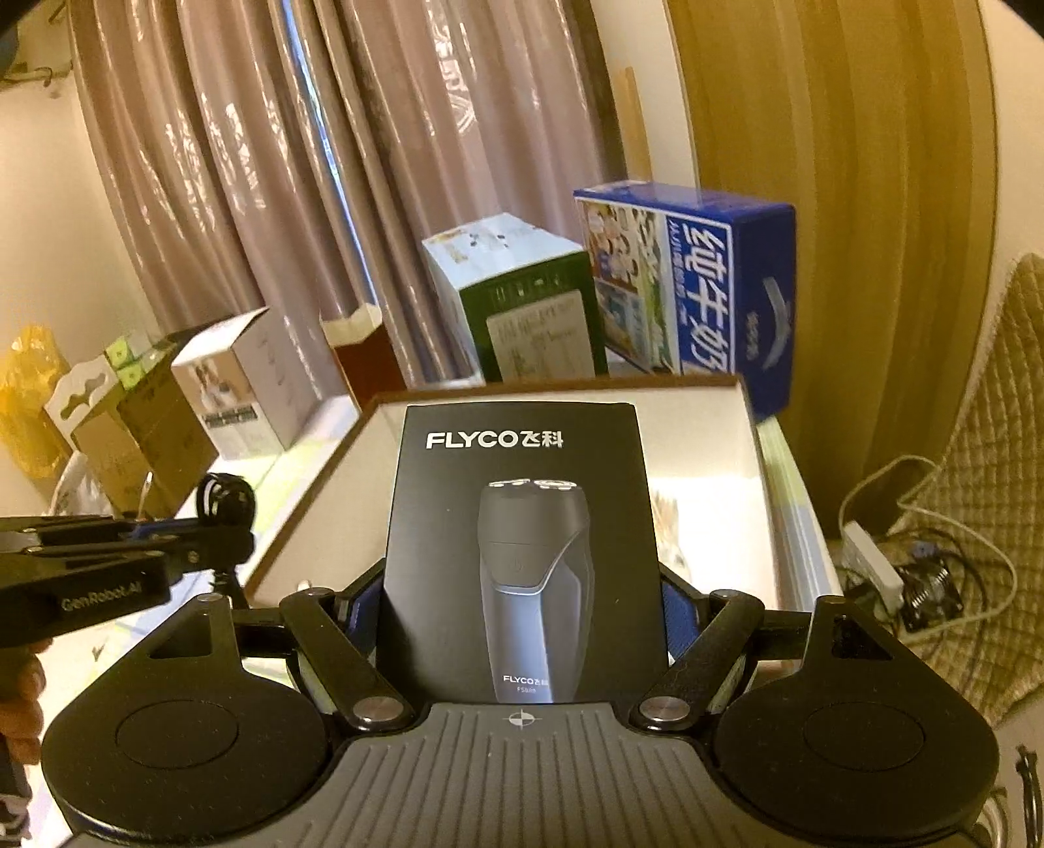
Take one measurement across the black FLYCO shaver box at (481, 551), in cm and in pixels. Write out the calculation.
True size ~ 6.9 cm
Endpoints: (387, 549), (655, 557)
Size in pixels = sqrt((655 - 387)**2 + (557 - 549)**2) = 268 px
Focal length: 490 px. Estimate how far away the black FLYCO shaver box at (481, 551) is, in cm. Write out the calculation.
Depth = focal length * true size / size in pixels = 490 * 6.9 / 268 = 12.6 cm
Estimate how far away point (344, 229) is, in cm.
129.4
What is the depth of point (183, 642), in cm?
6.6
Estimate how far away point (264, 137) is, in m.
1.121
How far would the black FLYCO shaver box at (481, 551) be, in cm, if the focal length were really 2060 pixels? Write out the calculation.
Depth = focal length * true size / size in pixels = 2060 * 6.9 / 268 = 53.0 cm
